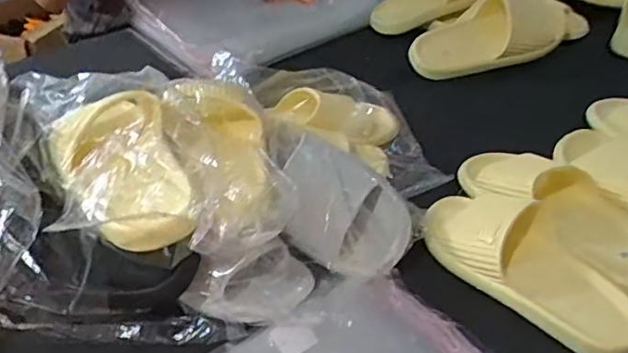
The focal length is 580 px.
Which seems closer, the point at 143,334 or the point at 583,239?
the point at 143,334

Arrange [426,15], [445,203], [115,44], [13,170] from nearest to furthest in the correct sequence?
[13,170]
[445,203]
[426,15]
[115,44]

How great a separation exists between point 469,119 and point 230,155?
541 millimetres

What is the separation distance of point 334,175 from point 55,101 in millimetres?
280

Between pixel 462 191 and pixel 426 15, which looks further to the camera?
pixel 426 15

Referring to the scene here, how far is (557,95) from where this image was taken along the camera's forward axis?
962mm

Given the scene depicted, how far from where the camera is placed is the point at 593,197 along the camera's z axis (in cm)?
65.0

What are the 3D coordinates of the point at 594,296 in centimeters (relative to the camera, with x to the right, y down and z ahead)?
(26.7, 11.5, 55.9)

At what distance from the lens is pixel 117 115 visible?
637mm

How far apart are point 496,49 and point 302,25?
39.9 centimetres

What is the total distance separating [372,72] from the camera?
1.019 m

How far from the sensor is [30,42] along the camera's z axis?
7.221 ft

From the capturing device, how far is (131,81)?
1.867ft

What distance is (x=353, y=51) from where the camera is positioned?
101.4 centimetres

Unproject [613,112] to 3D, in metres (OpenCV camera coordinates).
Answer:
(0.393, -0.084, 0.771)

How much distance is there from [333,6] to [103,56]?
60.3 centimetres

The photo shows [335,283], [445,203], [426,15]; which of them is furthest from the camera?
[426,15]

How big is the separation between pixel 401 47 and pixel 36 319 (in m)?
0.742

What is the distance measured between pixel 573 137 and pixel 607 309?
0.272 m

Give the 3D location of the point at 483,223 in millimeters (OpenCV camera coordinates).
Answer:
(169, 47, 584)

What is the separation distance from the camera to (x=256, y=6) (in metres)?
1.196

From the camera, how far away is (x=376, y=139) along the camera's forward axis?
762 mm

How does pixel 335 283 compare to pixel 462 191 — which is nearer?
pixel 335 283
